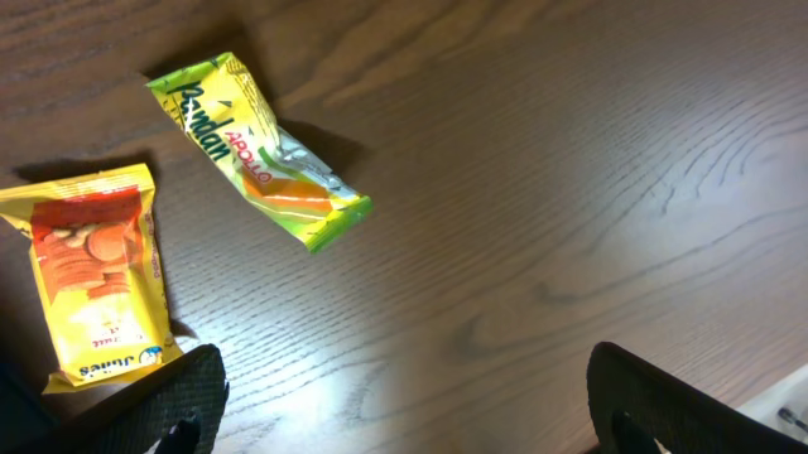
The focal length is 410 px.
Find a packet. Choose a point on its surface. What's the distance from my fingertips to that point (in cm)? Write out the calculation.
Where the fingertips would meet: at (399, 375), depth ≈ 9.5 cm
Packet: at (82, 216), depth ≈ 20.0 cm
Ahead = object depth - fingertip depth = 20.0 - 9.5 = 10.5 cm
Right of the fingertips ≈ -15.6 cm
Down from the fingertips ≈ -3.9 cm
Straight-line distance = √(ahead² + right² + down²) = √(10.5² + (-15.6)² + (-3.9)²) = 19.2 cm
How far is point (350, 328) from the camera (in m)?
0.282
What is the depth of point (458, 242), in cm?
28.9
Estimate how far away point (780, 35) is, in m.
0.326
